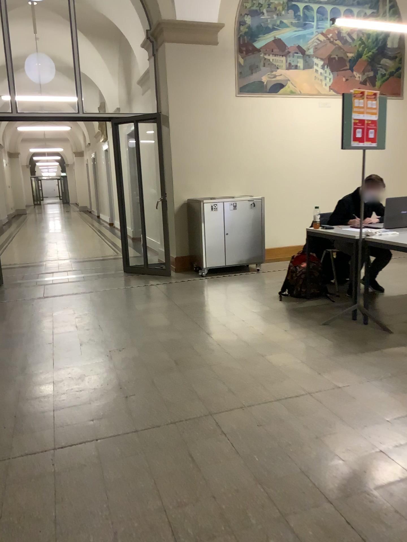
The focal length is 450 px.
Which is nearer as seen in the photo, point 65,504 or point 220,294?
point 65,504

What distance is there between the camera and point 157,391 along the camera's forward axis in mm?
2680

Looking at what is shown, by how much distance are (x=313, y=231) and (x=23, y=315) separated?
3.01m

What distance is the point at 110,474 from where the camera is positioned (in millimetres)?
1934

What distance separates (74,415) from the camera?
245 cm

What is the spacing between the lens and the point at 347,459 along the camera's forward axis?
1953 millimetres

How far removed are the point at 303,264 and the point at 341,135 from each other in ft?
4.95

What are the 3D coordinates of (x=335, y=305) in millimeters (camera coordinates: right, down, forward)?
(1262, 380, 4289)

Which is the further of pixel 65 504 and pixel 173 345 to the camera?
pixel 173 345

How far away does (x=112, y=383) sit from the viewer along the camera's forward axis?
282 centimetres

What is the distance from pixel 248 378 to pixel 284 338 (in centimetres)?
77

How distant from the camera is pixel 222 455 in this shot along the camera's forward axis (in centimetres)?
204

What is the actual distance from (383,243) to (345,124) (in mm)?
984

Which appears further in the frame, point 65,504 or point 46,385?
point 46,385

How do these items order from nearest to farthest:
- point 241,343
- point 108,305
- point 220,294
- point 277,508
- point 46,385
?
point 277,508, point 46,385, point 241,343, point 108,305, point 220,294

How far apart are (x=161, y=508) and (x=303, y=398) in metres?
1.09

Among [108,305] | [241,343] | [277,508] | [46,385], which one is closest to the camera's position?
[277,508]

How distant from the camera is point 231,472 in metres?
1.91

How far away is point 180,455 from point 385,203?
11.6 ft

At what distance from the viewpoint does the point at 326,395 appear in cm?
253

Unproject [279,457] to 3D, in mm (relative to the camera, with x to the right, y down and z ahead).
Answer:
(342, 853, 1993)

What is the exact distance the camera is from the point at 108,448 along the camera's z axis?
2121 millimetres

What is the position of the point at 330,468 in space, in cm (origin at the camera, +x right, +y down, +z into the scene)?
(54, 86, 190)
